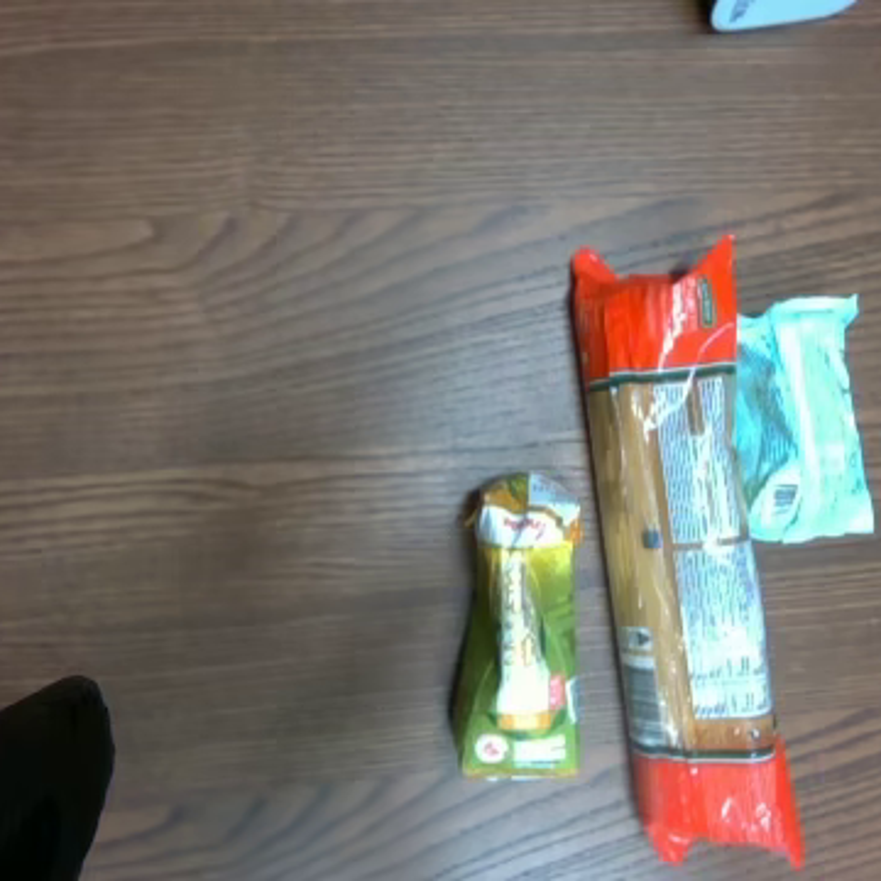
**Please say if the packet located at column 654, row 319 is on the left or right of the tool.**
right

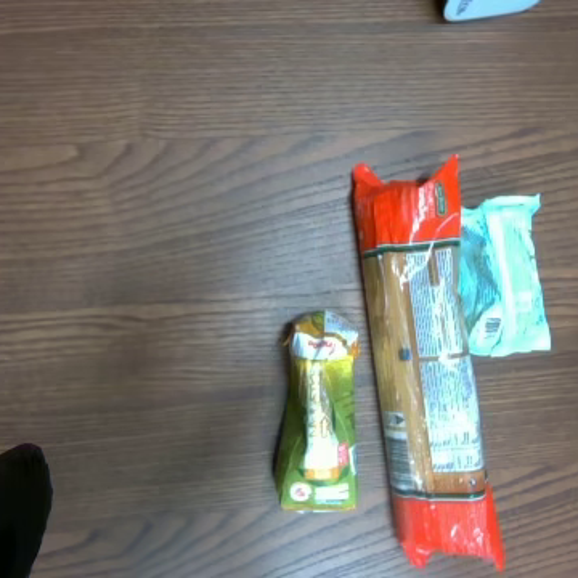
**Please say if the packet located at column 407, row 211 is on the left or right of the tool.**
right

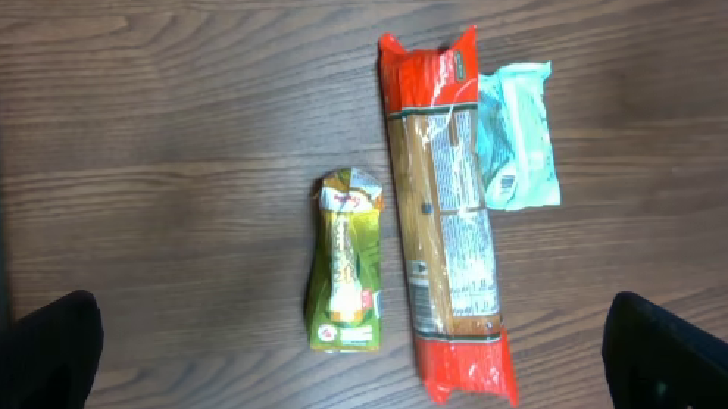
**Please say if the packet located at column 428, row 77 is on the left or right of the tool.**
right

